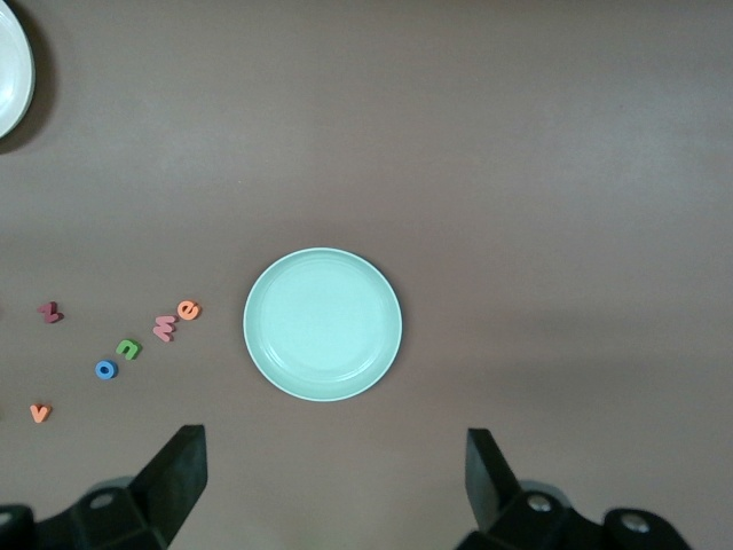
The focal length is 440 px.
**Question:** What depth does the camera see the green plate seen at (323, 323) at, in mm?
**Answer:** 577 mm

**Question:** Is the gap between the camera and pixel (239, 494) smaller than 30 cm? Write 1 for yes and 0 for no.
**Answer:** 0

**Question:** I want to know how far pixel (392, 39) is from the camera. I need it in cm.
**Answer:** 52.9 cm

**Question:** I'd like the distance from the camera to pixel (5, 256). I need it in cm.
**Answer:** 57.4 cm

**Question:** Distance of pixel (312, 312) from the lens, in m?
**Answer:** 0.575 m

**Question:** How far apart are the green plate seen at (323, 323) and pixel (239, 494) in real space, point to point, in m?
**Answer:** 0.280 m

